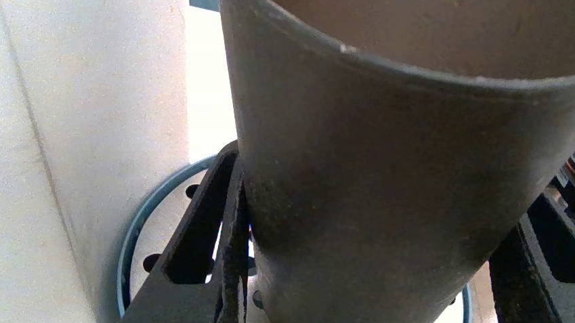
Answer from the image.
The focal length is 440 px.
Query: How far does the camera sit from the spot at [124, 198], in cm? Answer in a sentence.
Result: In camera coordinates, the spot at [124, 198] has a depth of 15.4 centimetres.
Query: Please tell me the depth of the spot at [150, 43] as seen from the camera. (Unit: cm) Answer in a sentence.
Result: Along the camera's viewing axis, the spot at [150, 43] is 14.2 centimetres out.
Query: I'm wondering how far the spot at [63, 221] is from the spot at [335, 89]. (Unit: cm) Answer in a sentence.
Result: distance from the spot at [335, 89] to the spot at [63, 221] is roughly 8.7 centimetres
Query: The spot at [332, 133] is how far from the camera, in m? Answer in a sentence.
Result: Looking through the camera, the spot at [332, 133] is about 0.078 metres away.
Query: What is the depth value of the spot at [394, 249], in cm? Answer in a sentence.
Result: Looking through the camera, the spot at [394, 249] is about 10.0 centimetres away.
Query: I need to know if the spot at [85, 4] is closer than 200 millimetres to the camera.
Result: Yes
